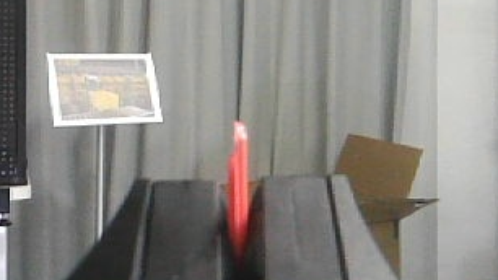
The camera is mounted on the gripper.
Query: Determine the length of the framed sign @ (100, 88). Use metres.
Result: Around 0.29 m, longest side.
